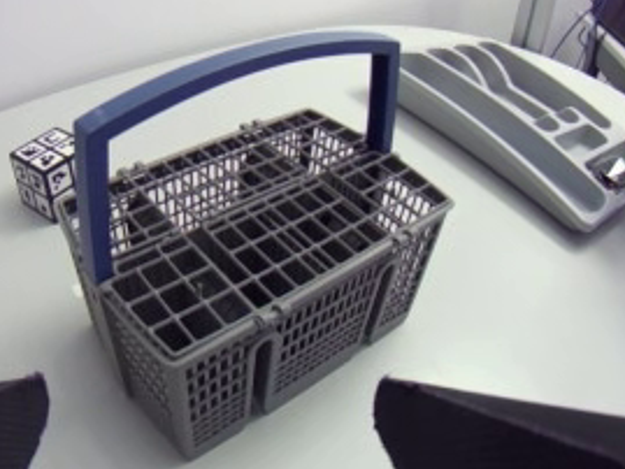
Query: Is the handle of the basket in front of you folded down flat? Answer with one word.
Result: No
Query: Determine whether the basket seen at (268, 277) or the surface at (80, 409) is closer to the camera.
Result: The basket seen at (268, 277).
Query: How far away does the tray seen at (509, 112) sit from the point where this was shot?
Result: Approx. 630 millimeters.
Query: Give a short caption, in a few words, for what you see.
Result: Grey cutlery basket on a white table
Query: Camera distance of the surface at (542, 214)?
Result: Approx. 557 millimeters.
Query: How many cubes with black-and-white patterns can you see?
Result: You can see one patterned cube.
